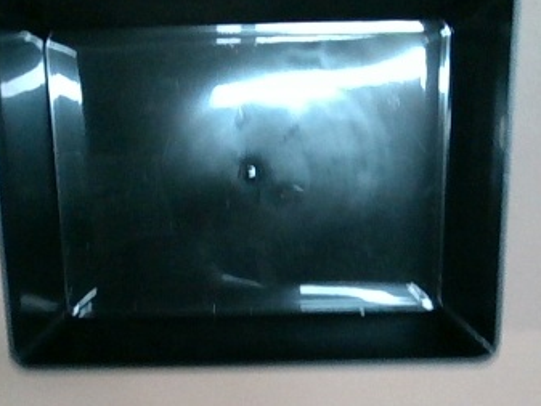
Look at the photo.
Find the box and give the pixel. (472, 172)
